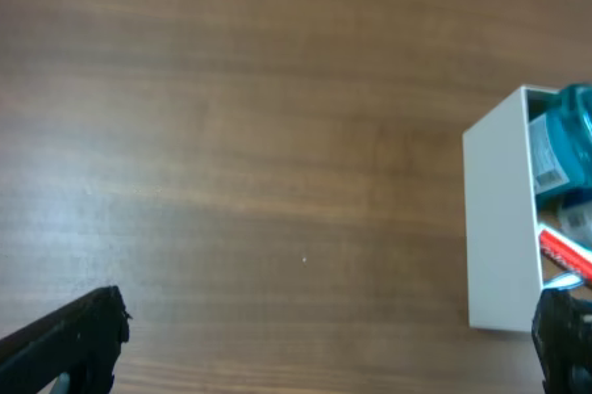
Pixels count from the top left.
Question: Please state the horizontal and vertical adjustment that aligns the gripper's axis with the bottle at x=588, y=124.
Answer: Right 7.1 inches, down 1.4 inches.

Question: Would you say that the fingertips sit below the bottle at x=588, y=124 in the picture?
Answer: Yes.

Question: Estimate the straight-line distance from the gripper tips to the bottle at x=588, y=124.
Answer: ~10.8 inches.

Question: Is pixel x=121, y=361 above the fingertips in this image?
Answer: No.

